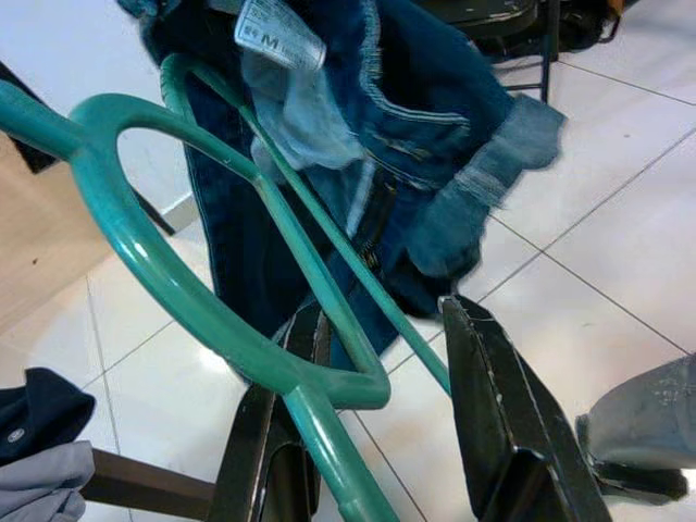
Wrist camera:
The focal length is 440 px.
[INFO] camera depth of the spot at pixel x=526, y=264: 96.7 centimeters
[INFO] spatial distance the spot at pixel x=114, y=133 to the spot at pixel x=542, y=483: 9.3 centimeters
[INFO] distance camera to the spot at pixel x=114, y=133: 8.3 centimeters
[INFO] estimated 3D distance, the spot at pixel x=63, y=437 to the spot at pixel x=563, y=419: 44.9 centimeters
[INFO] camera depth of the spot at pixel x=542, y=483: 6.3 centimeters
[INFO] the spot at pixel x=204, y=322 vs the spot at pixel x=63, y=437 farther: the spot at pixel x=63, y=437
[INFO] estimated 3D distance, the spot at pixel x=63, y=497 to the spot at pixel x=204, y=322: 41.1 centimeters
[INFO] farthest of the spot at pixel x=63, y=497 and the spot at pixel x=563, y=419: the spot at pixel x=63, y=497
